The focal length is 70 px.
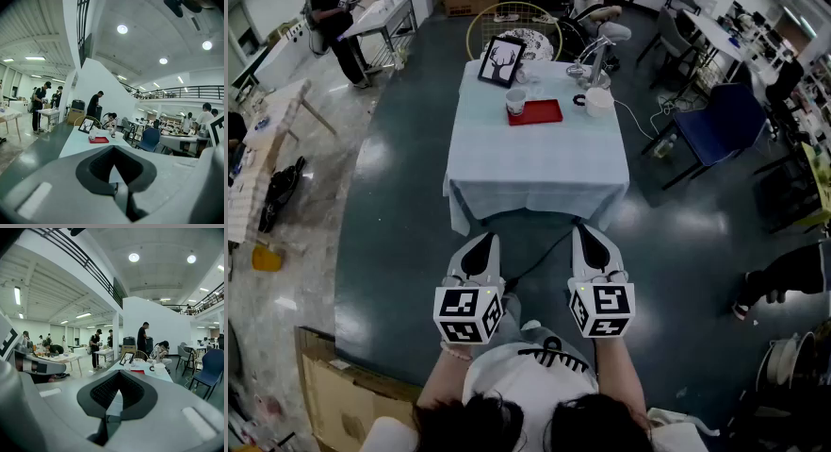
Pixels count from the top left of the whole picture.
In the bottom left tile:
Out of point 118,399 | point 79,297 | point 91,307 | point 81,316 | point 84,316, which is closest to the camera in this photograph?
point 118,399

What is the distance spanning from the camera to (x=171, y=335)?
249.5 cm

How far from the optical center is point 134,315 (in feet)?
10.92

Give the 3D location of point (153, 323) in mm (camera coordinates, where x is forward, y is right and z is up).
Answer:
(2898, 2054, 858)

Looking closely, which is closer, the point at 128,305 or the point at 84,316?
the point at 128,305

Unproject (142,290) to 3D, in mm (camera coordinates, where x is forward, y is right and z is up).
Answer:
(4201, 2313, 4078)

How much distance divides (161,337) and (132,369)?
3.02 meters

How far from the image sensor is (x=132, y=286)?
13.728 feet

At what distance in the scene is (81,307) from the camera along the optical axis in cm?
296.3

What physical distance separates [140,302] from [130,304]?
0.59m

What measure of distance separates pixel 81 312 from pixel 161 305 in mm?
4518

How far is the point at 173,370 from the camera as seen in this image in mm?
1432

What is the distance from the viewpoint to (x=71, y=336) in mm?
5530

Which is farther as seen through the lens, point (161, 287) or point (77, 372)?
point (161, 287)

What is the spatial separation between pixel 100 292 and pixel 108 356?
2.27 m

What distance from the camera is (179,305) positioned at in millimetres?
2955

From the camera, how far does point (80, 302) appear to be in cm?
226.6
